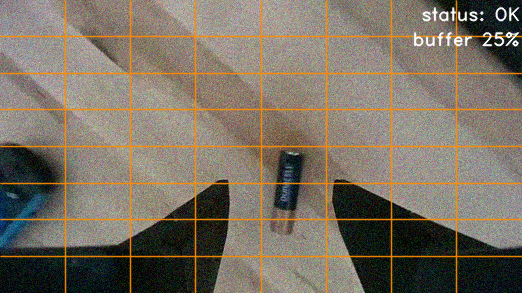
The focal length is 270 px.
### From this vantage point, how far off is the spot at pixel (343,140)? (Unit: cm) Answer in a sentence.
From the lens, the spot at pixel (343,140) is about 15.3 cm away.

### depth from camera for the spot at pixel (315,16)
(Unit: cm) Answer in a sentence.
Relative to the camera, the spot at pixel (315,16) sits at a depth of 14.4 cm.

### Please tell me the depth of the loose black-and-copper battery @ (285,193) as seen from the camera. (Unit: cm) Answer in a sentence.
From the lens, the loose black-and-copper battery @ (285,193) is about 15.6 cm away.

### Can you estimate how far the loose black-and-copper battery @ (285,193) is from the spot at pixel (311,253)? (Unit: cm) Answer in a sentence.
distance from the spot at pixel (311,253) to the loose black-and-copper battery @ (285,193) is roughly 4.5 cm

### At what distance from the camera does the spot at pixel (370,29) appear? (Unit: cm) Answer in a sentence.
In this image, the depth of the spot at pixel (370,29) is roughly 14.2 cm.

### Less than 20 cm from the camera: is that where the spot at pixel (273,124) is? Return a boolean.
true

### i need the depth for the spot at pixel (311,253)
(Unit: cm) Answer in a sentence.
The spot at pixel (311,253) has a depth from the camera of 16.6 cm.

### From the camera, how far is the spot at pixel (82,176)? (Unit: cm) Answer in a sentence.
From where the picture was taken, the spot at pixel (82,176) is about 17.4 cm away.

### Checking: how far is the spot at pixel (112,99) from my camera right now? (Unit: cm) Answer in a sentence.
The camera's distance to the spot at pixel (112,99) comes out to 16.3 cm.

